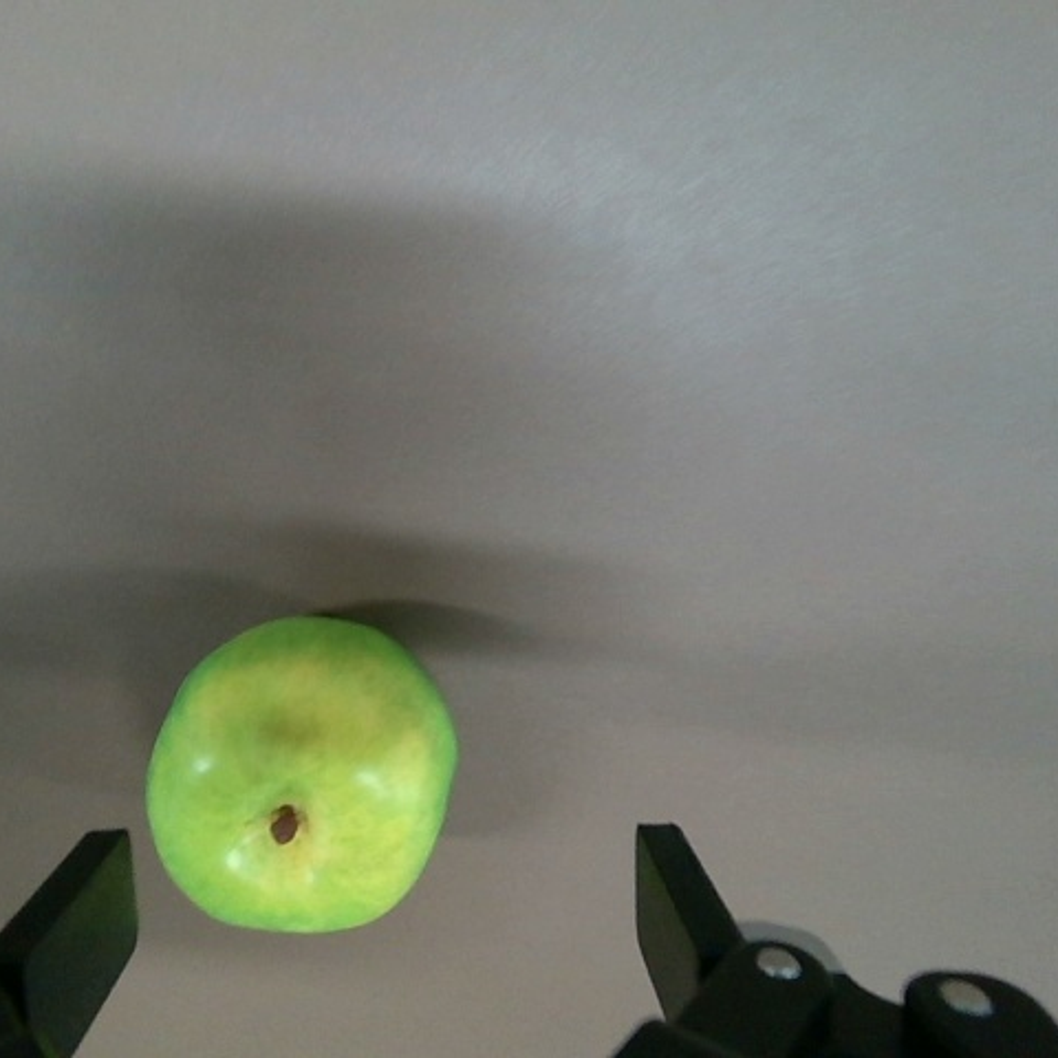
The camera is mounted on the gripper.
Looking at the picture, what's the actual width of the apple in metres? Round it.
0.08
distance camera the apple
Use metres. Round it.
0.20
